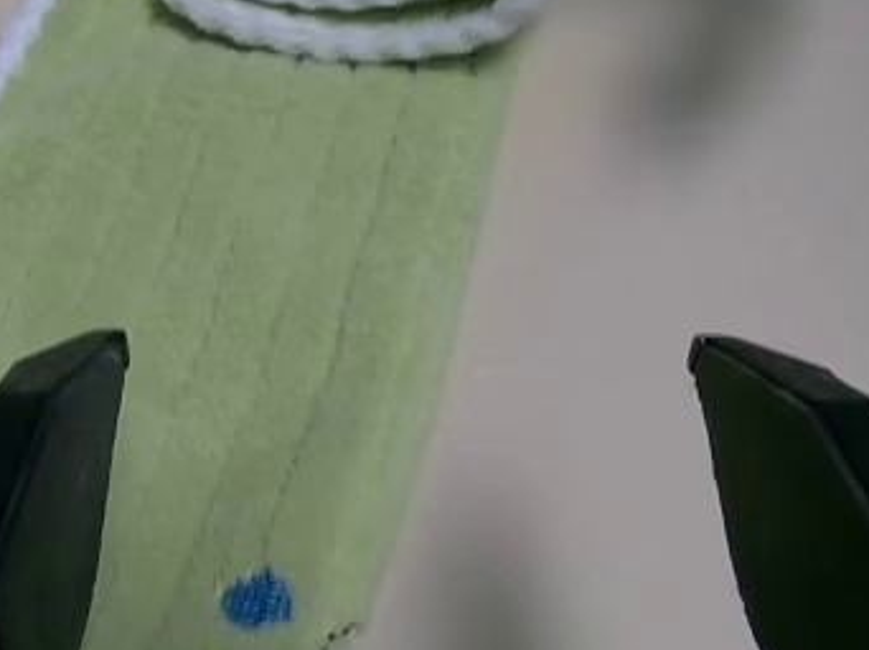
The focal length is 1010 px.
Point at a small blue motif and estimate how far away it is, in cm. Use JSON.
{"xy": [255, 600], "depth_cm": 17.5}
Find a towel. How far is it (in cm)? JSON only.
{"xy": [290, 232], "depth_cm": 21.6}
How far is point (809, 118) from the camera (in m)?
0.254
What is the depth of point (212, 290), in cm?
20.6
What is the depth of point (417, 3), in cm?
24.7
